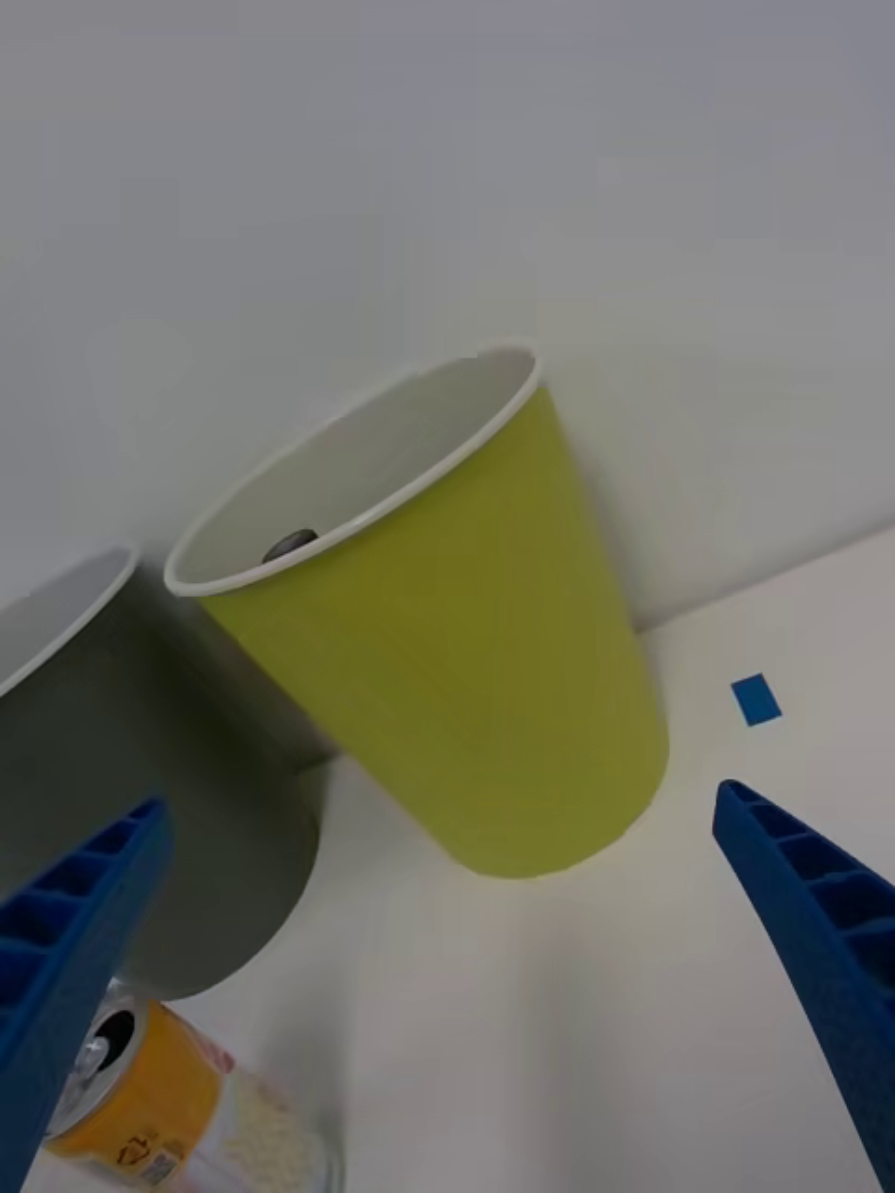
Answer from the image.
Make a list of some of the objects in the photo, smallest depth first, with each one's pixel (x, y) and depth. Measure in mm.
orange beverage can: [150, 1100]; 247 mm
yellow-green paper cup: [426, 573]; 282 mm
dark metal object: [293, 541]; 349 mm
dark gray cup: [109, 703]; 370 mm
blue square sticker: [756, 699]; 413 mm

